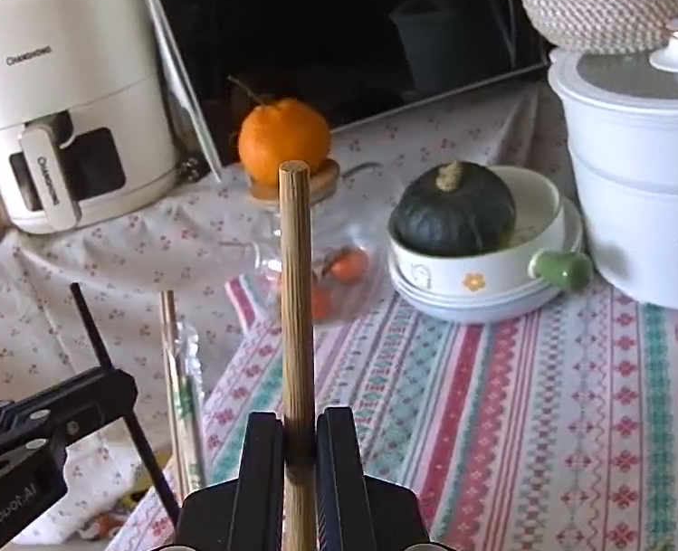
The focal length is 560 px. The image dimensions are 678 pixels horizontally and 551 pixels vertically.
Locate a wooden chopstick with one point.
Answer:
(294, 291)

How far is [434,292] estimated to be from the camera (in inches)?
21.51

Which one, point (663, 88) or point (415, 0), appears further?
point (415, 0)

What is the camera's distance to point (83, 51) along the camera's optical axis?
2.188ft

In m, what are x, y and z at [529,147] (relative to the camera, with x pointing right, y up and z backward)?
(0.233, 0.155, -0.782)

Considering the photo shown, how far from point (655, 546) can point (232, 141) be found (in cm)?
54.4

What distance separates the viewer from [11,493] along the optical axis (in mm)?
164

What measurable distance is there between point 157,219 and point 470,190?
1.250 feet

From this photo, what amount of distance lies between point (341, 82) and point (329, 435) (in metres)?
0.612

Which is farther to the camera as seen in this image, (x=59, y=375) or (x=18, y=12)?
(x=59, y=375)

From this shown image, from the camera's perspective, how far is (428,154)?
76.4 cm

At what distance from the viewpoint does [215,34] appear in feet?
2.050

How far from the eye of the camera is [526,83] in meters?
0.748

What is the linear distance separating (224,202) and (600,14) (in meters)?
0.463

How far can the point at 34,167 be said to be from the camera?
64.8 centimetres

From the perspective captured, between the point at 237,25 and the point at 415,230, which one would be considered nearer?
the point at 415,230

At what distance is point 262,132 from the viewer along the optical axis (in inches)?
22.33

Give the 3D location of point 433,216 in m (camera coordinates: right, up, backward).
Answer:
(0.077, 0.048, -0.541)
